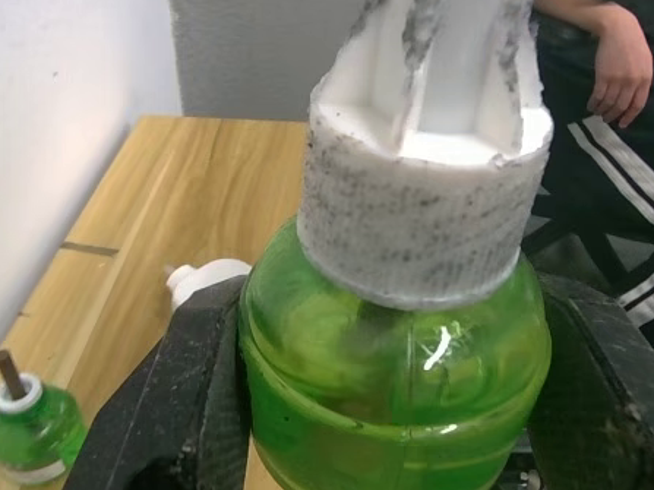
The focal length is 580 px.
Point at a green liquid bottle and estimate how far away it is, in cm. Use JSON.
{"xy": [389, 414], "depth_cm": 6.5}
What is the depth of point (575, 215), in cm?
89.8
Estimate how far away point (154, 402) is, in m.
0.063
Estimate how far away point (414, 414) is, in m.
0.065
